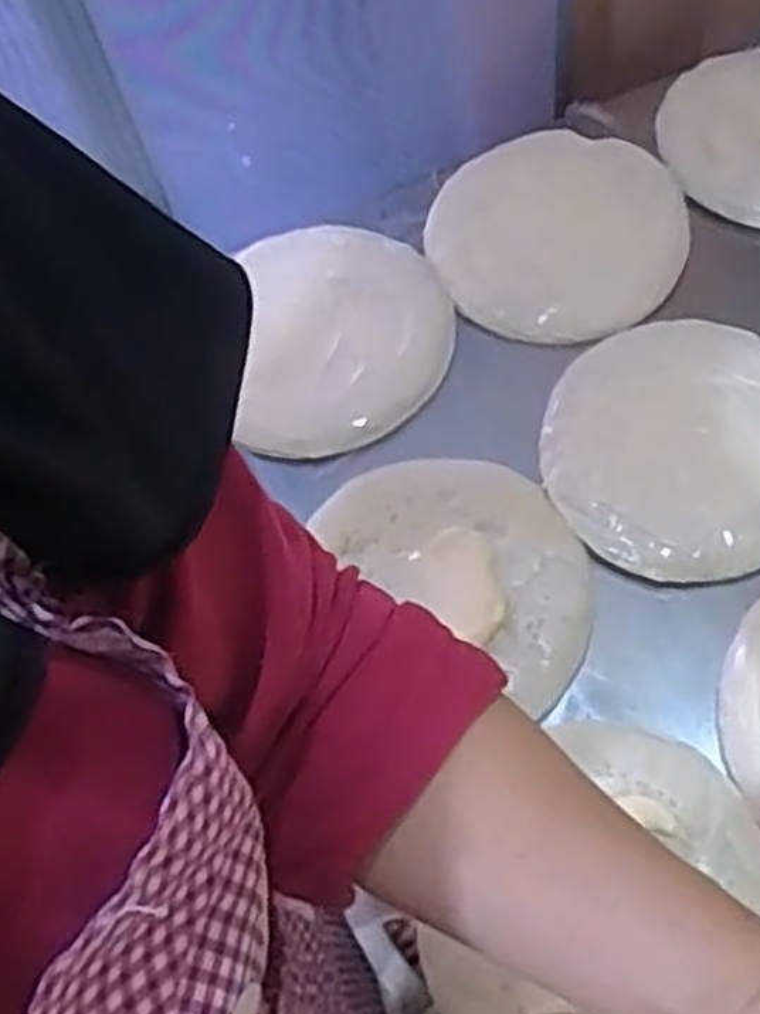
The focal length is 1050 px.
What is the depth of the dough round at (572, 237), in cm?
83.3
